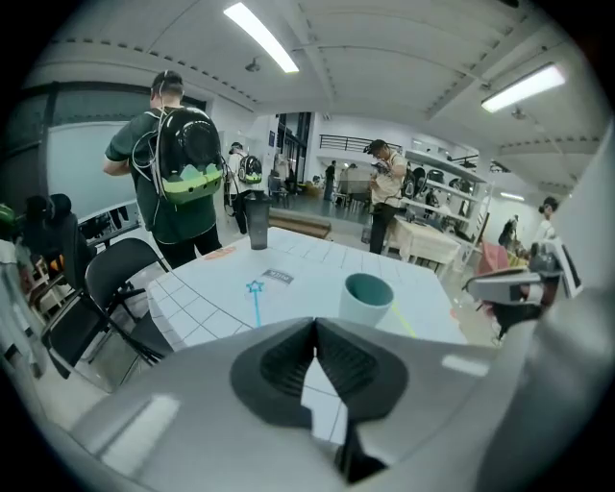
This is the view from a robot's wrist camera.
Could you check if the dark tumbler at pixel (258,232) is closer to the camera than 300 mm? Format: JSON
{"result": false}

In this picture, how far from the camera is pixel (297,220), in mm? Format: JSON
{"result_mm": 3003}

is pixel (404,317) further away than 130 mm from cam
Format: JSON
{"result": true}

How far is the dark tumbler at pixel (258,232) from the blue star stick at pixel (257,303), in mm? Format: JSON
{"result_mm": 267}

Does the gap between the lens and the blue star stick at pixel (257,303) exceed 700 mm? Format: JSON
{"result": false}

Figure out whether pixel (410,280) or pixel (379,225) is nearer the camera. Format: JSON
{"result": "pixel (410,280)"}

